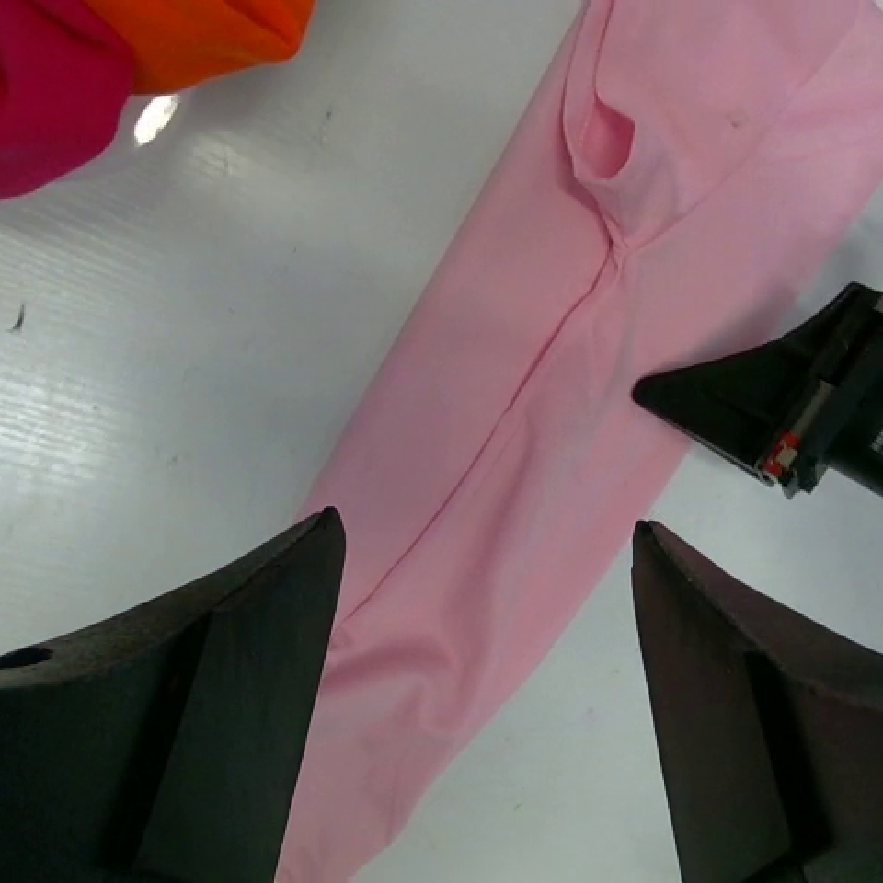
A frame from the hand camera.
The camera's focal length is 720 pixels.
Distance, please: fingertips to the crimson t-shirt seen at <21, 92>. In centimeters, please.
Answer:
about 13.7 centimeters
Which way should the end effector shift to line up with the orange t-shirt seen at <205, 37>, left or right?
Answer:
left
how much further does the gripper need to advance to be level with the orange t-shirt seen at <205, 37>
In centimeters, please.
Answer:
about 9.7 centimeters
